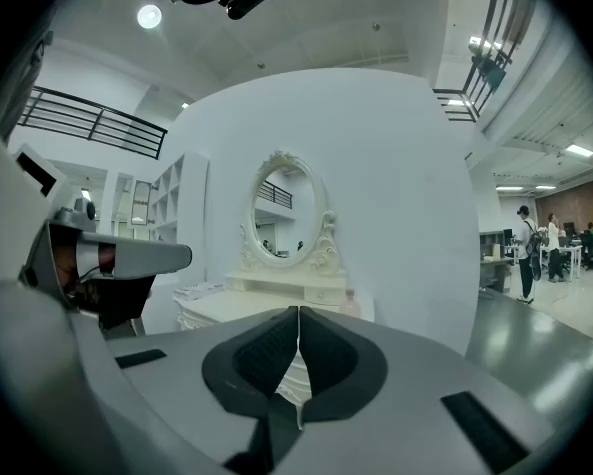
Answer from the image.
Q: camera to the point at (427, 282) distance pls
A: 0.547 m
Q: Depth comparison between the point at (306, 247) and the point at (215, 120): which is farther?
A: the point at (215, 120)
Q: Distance from camera: which is greater, the point at (230, 101) or the point at (273, 269)?
A: the point at (230, 101)
Q: Which is farther away in this picture, the point at (221, 295) or the point at (178, 233)?
A: the point at (178, 233)
